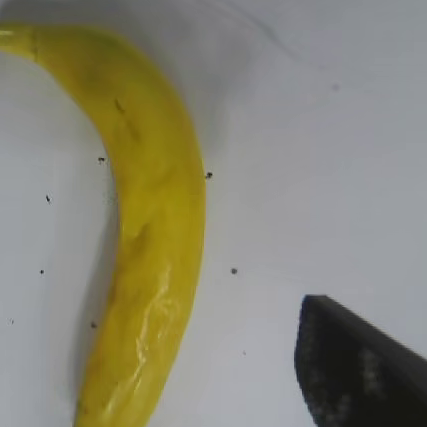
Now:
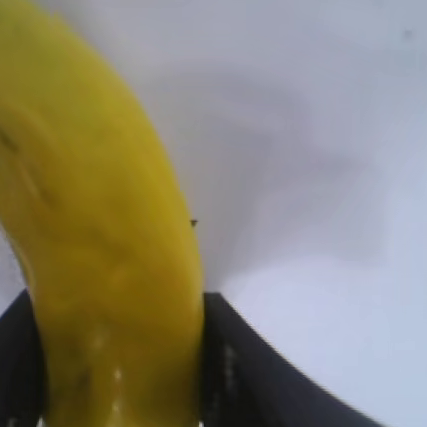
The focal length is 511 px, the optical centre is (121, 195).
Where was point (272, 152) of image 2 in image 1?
[254, 140]
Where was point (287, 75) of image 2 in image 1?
[267, 99]
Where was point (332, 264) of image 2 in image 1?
[281, 209]
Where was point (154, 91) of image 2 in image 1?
[195, 97]
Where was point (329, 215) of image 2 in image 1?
[282, 180]
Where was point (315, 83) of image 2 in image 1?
[282, 105]
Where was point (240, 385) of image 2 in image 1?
on the gripper
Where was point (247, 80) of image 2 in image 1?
[245, 98]
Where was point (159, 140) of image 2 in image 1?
[194, 123]
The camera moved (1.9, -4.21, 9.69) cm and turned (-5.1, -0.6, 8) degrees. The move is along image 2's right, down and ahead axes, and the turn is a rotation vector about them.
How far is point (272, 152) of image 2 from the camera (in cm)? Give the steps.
Match in image 1: (254, 140)
Lens distortion: small
With the camera's turn undone = (254, 140) rotated by (5.1, 0.6, -8) degrees = (249, 75)
Parallax in y = 75 − 152 = -77 px
Pixels from centre = 75 − 195 = -120 px
Depth = (focal length × move down − pixels from centre × move ahead) ÷ parallax = (511 × (-4.21) − (-120) × 9.69) ÷ (-77) = (-2151.31 − (-1162.8)) ÷ (-77) = -988.51 ÷ (-77) = 12.8 cm
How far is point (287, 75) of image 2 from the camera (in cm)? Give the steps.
Match in image 1: (267, 99)
Lens distortion: small
With the camera's turn undone = (267, 99) rotated by (5.1, 0.6, -8) degrees = (258, 30)
Parallax in y = 30 − 75 = -45 px
Pixels from centre = 30 − 195 = -165 px
Depth = (focal length × move down − pixels from centre × move ahead) ÷ parallax = (511 × (-4.21) − (-165) × 9.69) ÷ (-45) = (-2151.31 − (-1598.85)) ÷ (-45) = -552.46 ÷ (-45) = 12.3 cm
